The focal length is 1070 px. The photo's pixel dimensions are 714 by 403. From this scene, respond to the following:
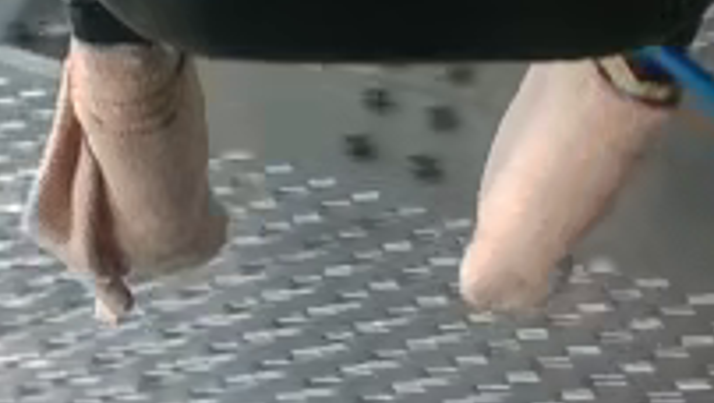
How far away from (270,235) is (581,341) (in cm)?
13.1

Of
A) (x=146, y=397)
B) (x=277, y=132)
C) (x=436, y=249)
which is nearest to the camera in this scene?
(x=146, y=397)

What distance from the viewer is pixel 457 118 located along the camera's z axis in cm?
48.8

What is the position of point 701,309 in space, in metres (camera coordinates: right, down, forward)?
(0.136, 0.042, 0.438)

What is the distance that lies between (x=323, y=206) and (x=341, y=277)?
0.036 metres

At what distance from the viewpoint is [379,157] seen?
47.3 cm

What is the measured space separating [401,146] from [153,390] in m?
0.154

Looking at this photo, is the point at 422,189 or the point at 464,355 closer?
the point at 464,355

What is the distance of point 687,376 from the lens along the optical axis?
42.0cm

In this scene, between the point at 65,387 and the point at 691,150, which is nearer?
the point at 65,387

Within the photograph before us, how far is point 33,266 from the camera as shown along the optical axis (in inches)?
17.01

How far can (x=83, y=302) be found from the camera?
42.4cm

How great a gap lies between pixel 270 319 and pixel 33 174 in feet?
0.413

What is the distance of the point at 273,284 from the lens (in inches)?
17.05

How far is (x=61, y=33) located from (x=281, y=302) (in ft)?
0.584

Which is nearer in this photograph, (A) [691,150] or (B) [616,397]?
(B) [616,397]

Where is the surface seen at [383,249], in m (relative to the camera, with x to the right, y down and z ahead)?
(0.011, 0.020, 0.447)

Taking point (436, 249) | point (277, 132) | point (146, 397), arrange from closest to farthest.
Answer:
point (146, 397), point (436, 249), point (277, 132)

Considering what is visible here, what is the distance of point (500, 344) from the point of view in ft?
1.388

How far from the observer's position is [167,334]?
418 millimetres

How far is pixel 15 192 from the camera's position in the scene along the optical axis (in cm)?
45.2

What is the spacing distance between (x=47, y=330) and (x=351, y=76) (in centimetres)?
18.1

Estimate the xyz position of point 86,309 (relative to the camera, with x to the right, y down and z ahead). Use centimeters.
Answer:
(-10.7, 4.3, 42.2)
